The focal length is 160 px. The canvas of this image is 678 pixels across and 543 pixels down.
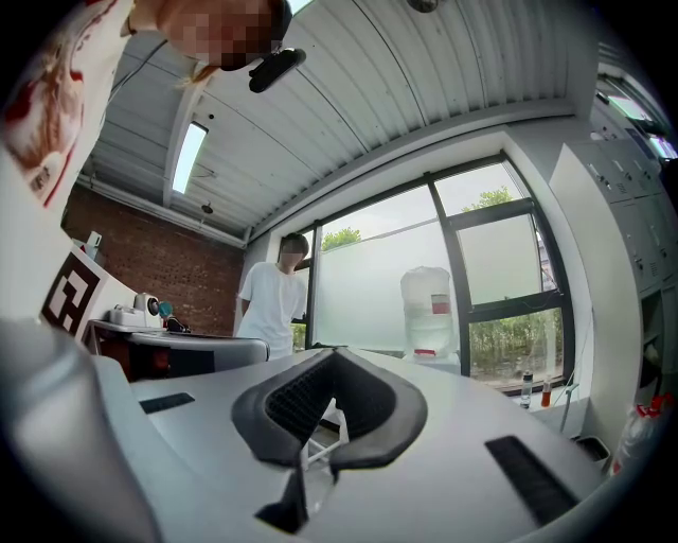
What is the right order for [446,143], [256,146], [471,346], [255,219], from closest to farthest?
1. [471,346]
2. [446,143]
3. [256,146]
4. [255,219]

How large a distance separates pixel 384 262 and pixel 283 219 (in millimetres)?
1927

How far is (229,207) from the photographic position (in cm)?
253.2

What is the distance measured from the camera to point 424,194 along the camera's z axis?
160.7 centimetres

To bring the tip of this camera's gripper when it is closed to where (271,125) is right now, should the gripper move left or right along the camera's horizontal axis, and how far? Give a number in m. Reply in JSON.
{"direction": "left", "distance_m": 0.712}

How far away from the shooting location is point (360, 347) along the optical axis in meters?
1.610

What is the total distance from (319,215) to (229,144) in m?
1.588

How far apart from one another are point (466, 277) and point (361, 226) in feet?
4.443

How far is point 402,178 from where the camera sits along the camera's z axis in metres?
1.681

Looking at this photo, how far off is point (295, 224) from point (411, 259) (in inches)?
77.55

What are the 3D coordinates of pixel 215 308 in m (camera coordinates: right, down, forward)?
(-2.501, 0.808, 2.738)

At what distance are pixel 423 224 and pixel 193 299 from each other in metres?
3.893

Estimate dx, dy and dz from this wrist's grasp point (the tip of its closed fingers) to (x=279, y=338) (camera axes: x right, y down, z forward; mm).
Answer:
(-356, 378, 793)

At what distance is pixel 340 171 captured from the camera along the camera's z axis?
188.5 centimetres

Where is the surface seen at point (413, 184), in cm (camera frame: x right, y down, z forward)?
(89.4, -100.5, 167.5)

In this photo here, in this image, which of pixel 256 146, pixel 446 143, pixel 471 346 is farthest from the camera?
pixel 256 146

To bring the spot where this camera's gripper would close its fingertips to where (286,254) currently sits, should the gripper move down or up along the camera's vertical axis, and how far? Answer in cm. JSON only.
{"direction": "up", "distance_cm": 14.9}

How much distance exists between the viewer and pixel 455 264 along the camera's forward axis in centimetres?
118.4

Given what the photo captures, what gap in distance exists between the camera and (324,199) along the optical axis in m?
2.114

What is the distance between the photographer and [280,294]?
975mm

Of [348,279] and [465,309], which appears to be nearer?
[465,309]

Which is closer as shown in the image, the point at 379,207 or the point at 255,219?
the point at 379,207

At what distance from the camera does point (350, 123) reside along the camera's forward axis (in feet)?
4.417

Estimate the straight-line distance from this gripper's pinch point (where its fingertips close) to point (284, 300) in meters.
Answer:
0.968

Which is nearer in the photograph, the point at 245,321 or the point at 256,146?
the point at 245,321

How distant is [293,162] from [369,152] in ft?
3.140

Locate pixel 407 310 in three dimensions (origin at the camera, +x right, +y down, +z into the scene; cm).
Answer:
(38.2, 23.2, 83.2)
